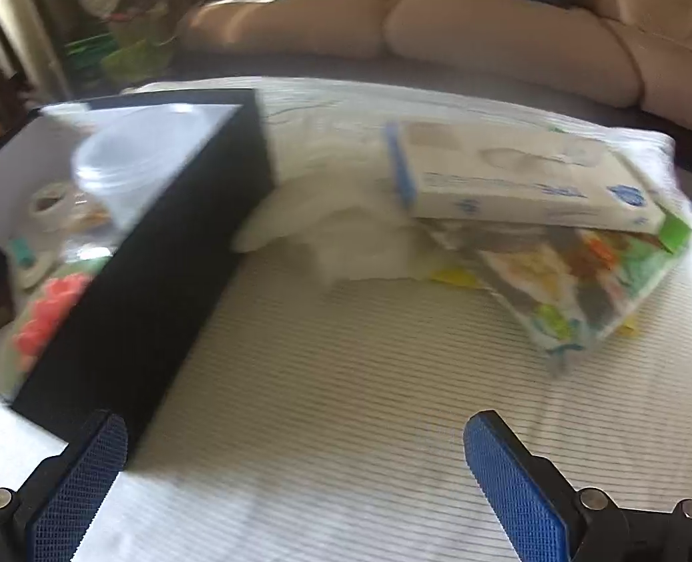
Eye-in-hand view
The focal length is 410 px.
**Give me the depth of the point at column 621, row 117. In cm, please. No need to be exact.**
about 77 centimetres

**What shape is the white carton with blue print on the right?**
A flat rectangular box

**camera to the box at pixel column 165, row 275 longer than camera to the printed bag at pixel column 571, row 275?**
no

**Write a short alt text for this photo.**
Two blue-padded gripper fingers reach over a pale striped cloth with an open black-sided box, crumpled white material and a colourful packet on it.

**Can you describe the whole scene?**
A surface covered with a pale striped cloth holds an open black-sided box of small items on the left, and a white carton resting on a colourful printed packet on the right. Some crumpled white material lies between them, and brown cushioned seating is visible behind. Two gripper fingers with blue pads show at the bottom of the view.

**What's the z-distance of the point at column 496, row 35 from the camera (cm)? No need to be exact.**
about 79 centimetres

